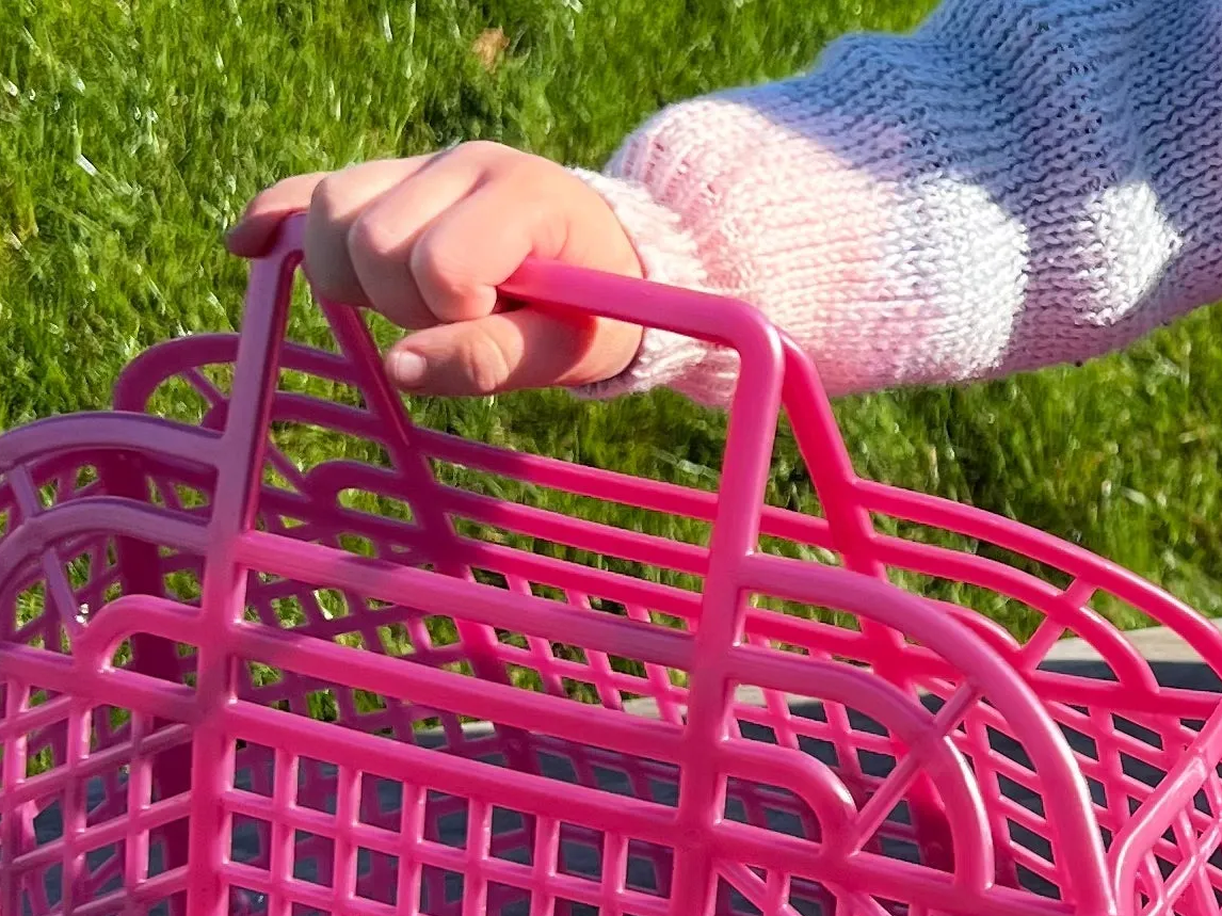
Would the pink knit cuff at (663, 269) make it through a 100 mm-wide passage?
yes
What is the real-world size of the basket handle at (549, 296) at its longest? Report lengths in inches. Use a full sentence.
The length of the basket handle at (549, 296) is about 5.2 in.
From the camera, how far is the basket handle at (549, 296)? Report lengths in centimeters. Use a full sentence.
The basket handle at (549, 296) lies at roughly 67.4 cm from the camera.
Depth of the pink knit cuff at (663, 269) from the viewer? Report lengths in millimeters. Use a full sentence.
From where the picture was taken, the pink knit cuff at (663, 269) is about 751 mm away.
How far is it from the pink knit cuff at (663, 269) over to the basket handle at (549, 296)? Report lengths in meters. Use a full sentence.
Measured in 3D, the distance from the pink knit cuff at (663, 269) to the basket handle at (549, 296) is 0.084 m.
